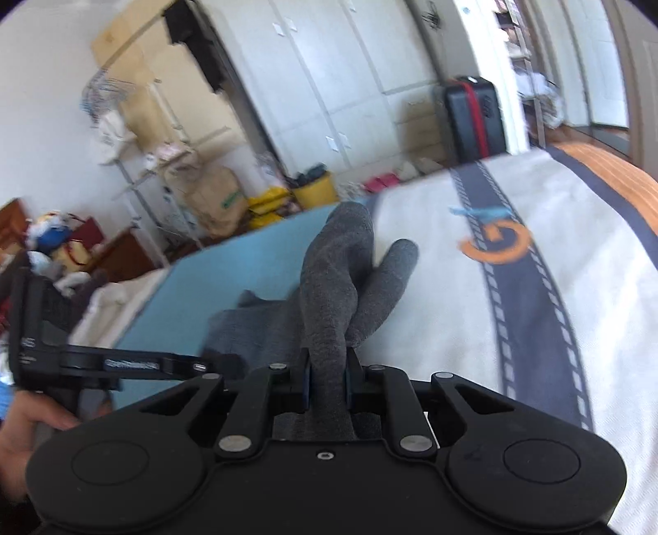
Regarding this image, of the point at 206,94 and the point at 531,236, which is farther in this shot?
the point at 206,94

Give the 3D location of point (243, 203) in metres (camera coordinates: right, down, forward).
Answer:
(-0.483, -0.487, 1.731)

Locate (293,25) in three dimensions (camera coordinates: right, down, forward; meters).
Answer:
(-0.173, -1.460, 1.251)

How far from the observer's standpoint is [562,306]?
0.189 m

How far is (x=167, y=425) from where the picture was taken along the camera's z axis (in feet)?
0.191

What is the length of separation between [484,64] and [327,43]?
0.919 meters

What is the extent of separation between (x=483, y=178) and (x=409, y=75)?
1.509m

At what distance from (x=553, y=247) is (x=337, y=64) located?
5.547 feet

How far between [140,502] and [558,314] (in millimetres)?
263

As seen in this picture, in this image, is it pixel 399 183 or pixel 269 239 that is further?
pixel 399 183

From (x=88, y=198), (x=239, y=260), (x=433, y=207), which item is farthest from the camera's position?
(x=88, y=198)

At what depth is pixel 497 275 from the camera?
248mm

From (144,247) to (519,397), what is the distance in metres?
1.642

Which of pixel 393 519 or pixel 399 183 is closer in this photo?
pixel 393 519

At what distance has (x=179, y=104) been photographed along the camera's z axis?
1620mm

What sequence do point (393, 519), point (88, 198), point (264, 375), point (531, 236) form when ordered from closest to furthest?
point (393, 519)
point (264, 375)
point (531, 236)
point (88, 198)

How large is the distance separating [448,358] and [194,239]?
1.819 metres

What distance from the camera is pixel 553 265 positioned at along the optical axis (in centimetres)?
22.2

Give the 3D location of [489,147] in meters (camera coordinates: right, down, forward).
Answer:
(0.604, -0.503, 0.920)

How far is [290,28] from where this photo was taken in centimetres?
126.4

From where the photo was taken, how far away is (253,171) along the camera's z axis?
187.7 centimetres

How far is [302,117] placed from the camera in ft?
5.239

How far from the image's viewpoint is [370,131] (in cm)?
164.5
